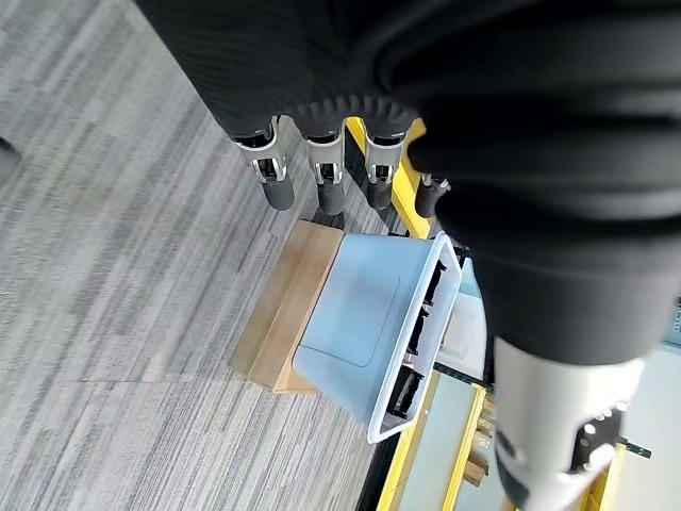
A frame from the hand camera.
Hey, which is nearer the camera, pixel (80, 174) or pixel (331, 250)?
pixel (80, 174)

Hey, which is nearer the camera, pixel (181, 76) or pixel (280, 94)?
pixel (280, 94)

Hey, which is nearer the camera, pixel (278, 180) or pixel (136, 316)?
pixel (278, 180)

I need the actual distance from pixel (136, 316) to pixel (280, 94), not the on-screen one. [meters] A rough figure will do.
approximately 0.65 metres

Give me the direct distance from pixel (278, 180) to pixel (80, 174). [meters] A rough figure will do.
approximately 0.49 metres

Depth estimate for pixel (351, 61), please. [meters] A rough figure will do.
approximately 0.06 metres

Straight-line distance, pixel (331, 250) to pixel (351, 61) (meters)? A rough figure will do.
approximately 0.75 metres

